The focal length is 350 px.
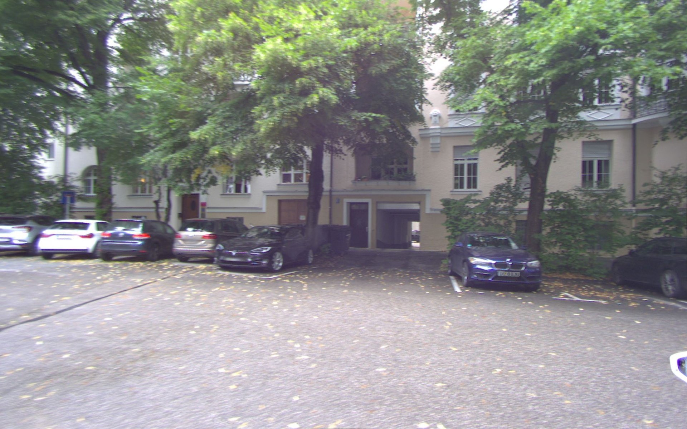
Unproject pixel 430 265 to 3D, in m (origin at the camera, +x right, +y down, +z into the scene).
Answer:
(3.26, 1.79, 13.55)

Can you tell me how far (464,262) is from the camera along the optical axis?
8.80 m

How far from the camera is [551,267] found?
12259 millimetres

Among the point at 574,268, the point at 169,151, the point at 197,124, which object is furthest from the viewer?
the point at 574,268

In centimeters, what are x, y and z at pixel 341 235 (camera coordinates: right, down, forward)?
(-19, 80, 1600)

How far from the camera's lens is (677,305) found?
22.3 feet

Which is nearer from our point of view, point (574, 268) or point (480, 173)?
point (574, 268)

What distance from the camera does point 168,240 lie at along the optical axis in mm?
13758

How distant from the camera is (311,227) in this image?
49.3 feet

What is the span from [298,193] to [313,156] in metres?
6.92

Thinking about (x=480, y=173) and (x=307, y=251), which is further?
(x=480, y=173)

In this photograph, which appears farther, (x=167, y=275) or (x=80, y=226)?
(x=80, y=226)

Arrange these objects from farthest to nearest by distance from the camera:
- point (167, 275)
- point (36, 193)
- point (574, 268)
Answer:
point (36, 193) → point (574, 268) → point (167, 275)

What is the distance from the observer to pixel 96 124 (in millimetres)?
12709

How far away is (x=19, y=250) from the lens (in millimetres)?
14463

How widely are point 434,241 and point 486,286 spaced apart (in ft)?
35.9

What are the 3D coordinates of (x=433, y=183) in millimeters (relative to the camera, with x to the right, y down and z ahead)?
(4830, -1762, 19413)

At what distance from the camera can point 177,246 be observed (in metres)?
11.9

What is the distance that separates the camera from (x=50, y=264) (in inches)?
399

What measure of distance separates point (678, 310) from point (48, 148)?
36.0 m

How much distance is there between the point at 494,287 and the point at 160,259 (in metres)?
10.7

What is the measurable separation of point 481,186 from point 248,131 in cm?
1366

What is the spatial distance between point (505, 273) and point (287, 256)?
255 inches
